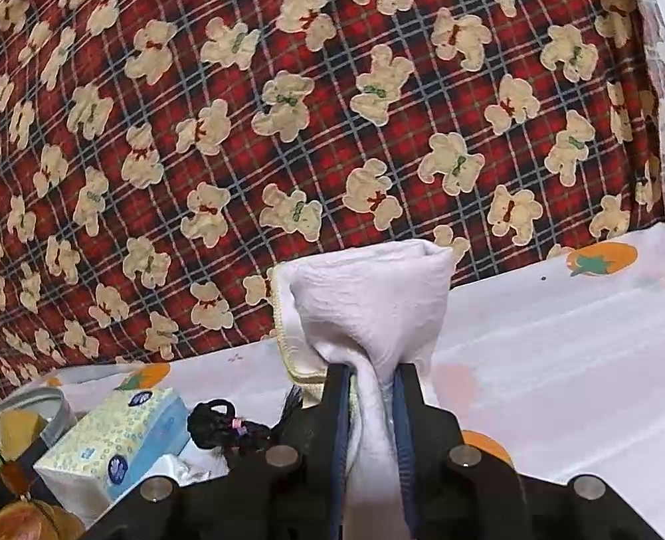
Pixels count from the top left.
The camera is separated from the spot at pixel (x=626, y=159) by 38.7 centimetres.
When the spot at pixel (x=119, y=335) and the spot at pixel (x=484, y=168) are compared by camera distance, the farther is the spot at pixel (x=119, y=335).
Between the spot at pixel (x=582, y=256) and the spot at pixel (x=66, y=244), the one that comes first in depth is the spot at pixel (x=582, y=256).
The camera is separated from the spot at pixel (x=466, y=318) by 39.1 centimetres.
